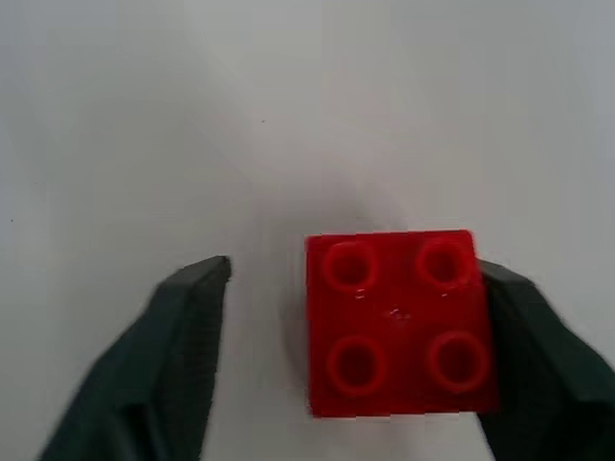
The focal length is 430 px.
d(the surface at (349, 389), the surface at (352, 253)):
25 millimeters
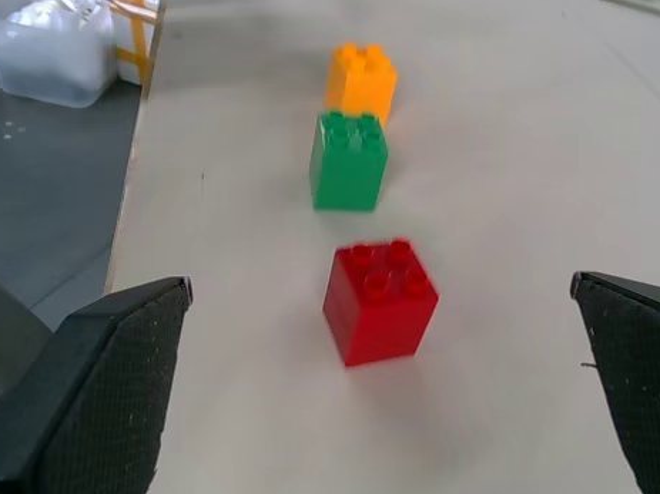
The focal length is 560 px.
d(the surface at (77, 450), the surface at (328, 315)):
177 millimeters
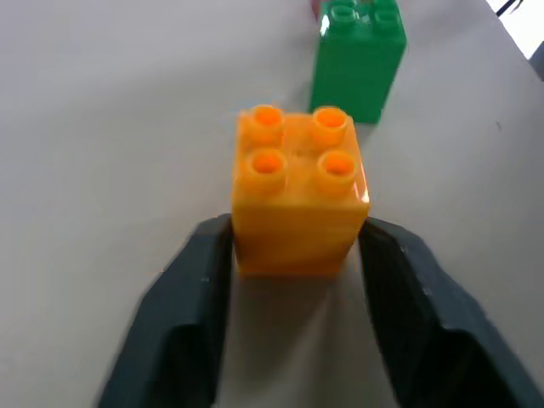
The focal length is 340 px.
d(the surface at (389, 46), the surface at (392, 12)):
16 millimeters
